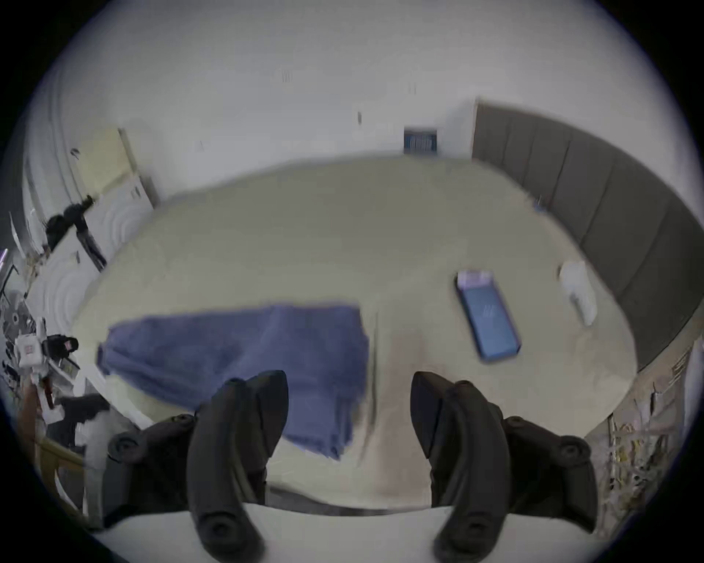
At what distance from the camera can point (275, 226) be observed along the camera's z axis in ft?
1.686

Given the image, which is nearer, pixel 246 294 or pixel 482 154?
pixel 246 294

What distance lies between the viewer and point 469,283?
32.0cm

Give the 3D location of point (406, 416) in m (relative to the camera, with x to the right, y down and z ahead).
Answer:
(0.064, 0.160, 0.209)

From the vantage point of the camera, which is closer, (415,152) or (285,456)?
(285,456)

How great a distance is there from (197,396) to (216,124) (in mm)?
1322

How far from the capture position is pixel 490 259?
0.348 metres

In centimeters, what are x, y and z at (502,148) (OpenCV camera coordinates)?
(54.9, -48.5, 52.5)

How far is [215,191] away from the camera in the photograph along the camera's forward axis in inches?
36.88

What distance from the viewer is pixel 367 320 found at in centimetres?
30.5

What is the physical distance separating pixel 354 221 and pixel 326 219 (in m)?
0.073

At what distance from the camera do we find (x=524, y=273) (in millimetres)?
311

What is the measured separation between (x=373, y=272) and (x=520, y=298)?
0.889 feet

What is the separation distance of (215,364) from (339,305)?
224 mm

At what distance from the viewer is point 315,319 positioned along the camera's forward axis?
307 mm

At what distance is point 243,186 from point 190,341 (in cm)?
84.9

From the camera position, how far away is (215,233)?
0.547 m

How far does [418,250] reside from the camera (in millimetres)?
388

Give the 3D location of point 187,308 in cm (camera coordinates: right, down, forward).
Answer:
(-34.6, 5.7, 34.8)

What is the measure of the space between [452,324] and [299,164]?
111.1 centimetres

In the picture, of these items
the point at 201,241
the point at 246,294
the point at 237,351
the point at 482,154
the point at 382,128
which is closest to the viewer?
the point at 237,351

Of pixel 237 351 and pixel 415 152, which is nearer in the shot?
pixel 237 351

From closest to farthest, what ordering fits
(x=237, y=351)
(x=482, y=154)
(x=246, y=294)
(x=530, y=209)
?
1. (x=237, y=351)
2. (x=246, y=294)
3. (x=530, y=209)
4. (x=482, y=154)
